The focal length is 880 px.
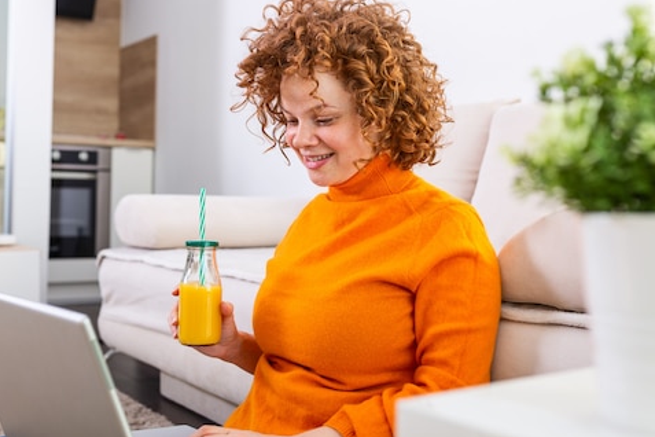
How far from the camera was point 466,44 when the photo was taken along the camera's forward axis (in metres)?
2.89

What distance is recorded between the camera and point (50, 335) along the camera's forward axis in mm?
832

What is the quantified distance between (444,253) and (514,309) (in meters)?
0.20

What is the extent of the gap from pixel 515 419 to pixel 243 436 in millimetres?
538

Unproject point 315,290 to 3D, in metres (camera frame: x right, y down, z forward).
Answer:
(-0.02, 0.09, 1.17)

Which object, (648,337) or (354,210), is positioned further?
(354,210)

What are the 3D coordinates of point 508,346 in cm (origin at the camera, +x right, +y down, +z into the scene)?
(24, 17, 118)

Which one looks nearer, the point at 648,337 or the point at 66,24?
the point at 648,337

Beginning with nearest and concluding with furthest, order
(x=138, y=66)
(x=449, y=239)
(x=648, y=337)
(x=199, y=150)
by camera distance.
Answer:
(x=648, y=337) → (x=449, y=239) → (x=199, y=150) → (x=138, y=66)

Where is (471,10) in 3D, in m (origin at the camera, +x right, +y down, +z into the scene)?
(0.47, -0.68, 2.87)

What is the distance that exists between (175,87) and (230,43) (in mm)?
754

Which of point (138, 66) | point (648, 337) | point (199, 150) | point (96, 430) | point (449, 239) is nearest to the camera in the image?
point (648, 337)

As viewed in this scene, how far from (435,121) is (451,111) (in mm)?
1188

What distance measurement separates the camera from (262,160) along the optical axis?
4173 mm

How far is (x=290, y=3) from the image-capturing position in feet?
4.33

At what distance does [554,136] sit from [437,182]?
1.84 m

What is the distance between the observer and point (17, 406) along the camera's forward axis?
1.05 meters

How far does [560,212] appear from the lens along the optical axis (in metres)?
1.19

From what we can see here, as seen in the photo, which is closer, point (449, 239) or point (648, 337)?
point (648, 337)

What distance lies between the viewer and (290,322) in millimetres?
1184

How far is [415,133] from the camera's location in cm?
121

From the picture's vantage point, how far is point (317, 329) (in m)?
1.14

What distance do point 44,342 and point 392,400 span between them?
1.33ft
